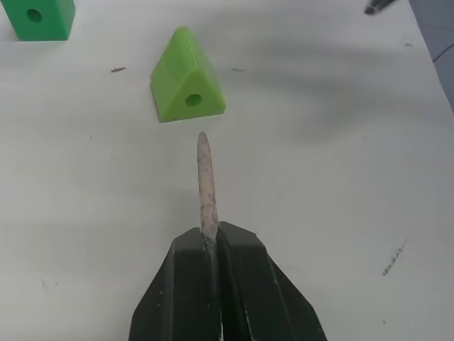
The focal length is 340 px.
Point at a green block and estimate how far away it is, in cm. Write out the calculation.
Pixel: (184, 82)
Opposite edges: (171, 36), (193, 117)
Size in pixels = sqrt((193 - 171)^2 + (117 - 36)^2) = 84 px
Real size ≈ 3.7 cm
Distance = focal length * real size / size in pixels = 340 * 3.7 / 84 = 15.0 cm
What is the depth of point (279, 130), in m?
0.156
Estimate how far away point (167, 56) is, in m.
0.158
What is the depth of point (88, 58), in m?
0.183
